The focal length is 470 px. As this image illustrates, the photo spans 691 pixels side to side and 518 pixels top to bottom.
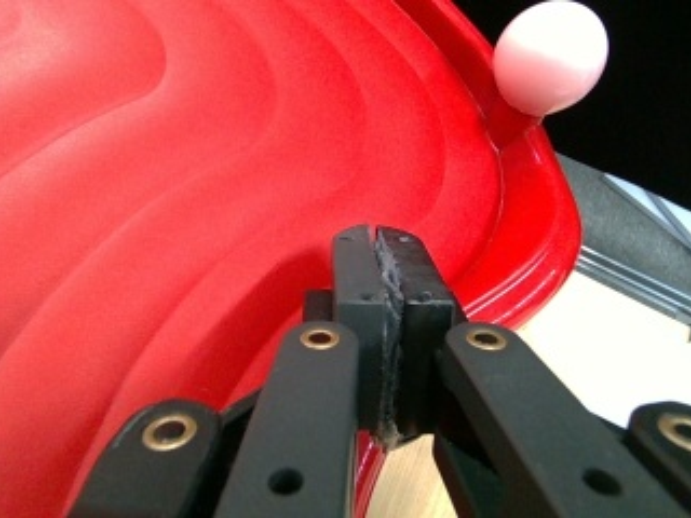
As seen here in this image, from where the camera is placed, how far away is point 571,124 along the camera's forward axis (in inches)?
36.98

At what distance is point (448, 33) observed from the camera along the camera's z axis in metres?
0.165

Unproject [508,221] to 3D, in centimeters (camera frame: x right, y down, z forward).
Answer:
(5.0, -1.2, 14.6)

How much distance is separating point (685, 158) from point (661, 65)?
0.208 m

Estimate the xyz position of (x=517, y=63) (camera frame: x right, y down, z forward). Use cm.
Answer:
(5.0, -5.8, 14.0)

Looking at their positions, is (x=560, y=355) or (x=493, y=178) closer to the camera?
(x=493, y=178)

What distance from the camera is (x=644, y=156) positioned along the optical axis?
926 mm

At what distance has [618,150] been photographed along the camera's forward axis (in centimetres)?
93.8

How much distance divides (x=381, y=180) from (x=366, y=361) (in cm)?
7.5

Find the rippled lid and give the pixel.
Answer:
[85, 216]

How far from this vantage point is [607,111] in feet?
2.909

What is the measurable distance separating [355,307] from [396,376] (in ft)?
0.050

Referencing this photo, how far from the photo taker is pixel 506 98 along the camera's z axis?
0.152 meters

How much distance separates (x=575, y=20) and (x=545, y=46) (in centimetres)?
1.0

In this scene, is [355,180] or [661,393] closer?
[355,180]

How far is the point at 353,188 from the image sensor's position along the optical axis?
138 mm

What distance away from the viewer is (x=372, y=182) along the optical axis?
0.461 ft

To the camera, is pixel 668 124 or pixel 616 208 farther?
pixel 616 208
